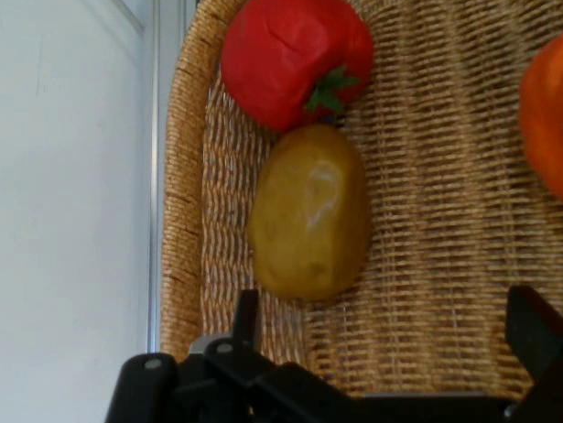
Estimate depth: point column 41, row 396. 37.3 cm
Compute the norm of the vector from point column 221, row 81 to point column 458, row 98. 13.3 cm
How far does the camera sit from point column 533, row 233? 25.9 cm
